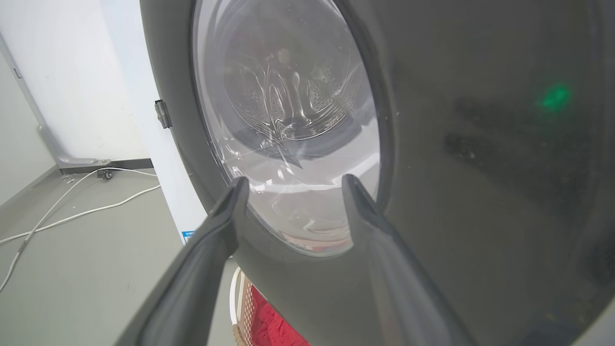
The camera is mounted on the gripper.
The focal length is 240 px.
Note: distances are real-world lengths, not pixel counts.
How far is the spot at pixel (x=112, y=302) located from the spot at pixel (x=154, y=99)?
About 52.9 centimeters, straight-line.

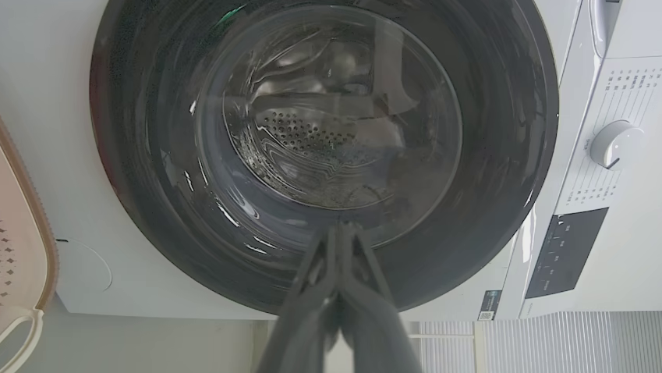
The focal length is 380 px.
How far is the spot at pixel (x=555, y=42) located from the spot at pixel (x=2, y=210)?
About 63.2 centimeters, straight-line.

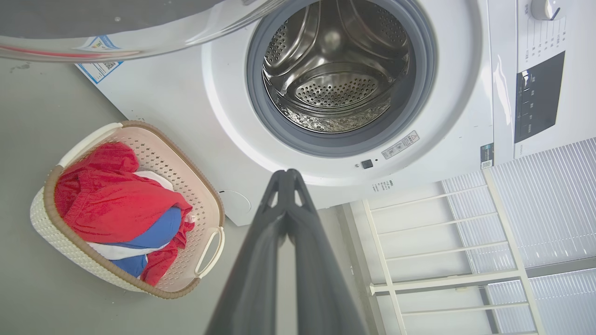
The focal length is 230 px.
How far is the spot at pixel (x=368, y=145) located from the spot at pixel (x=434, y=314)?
About 191.7 centimeters, straight-line.

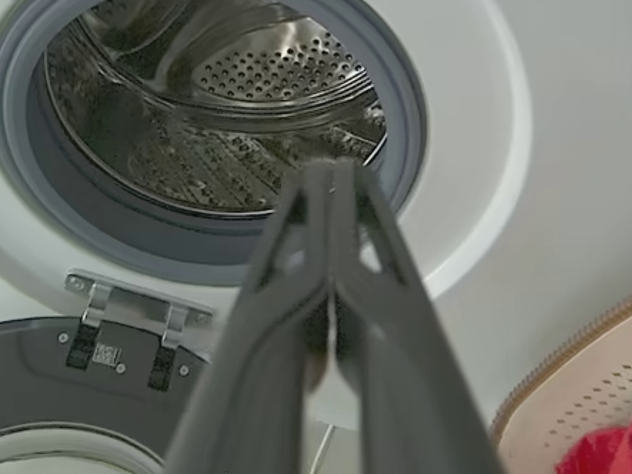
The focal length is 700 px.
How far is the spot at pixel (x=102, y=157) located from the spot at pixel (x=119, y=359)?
About 18.6 centimeters, straight-line.

